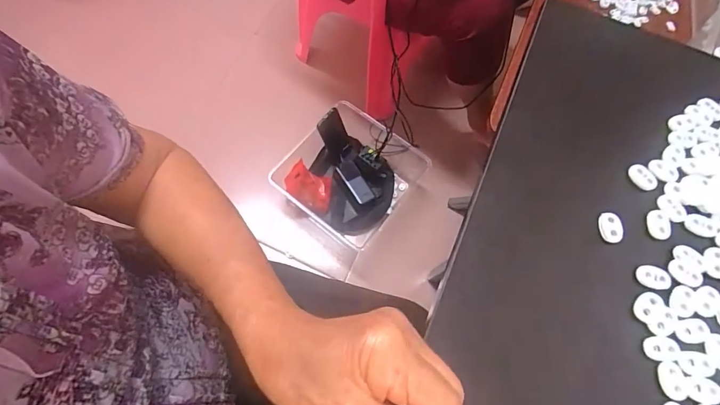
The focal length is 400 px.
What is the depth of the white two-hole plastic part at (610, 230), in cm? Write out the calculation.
Endpoints: (610, 212), (610, 244)
Actual size ≈ 2.4 cm
Size in pixels = 244 − 212 = 32 px
Distance = focal length × actual size ÷ size in pixels = 400 × 2.4 ÷ 32 = 30.0 cm
